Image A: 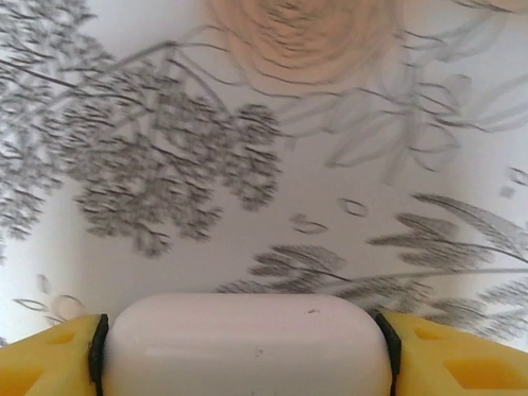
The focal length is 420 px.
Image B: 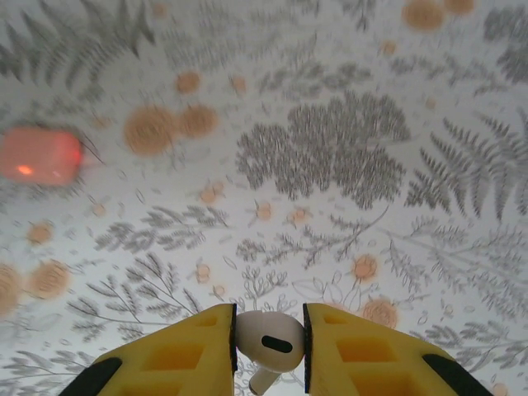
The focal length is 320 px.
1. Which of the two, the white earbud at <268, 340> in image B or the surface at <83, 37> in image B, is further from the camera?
the surface at <83, 37> in image B
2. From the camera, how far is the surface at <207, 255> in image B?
0.257 m
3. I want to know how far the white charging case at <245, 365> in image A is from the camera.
0.078 m
